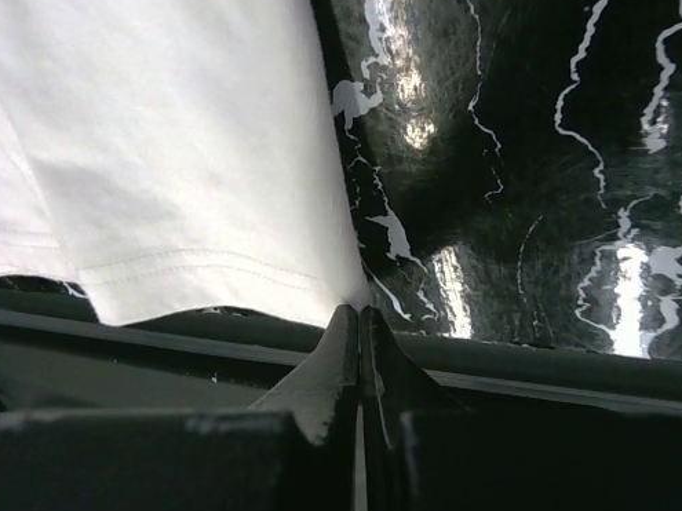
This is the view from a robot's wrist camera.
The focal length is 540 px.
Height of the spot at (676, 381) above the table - 0.0 centimetres
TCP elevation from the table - 1.7 centimetres
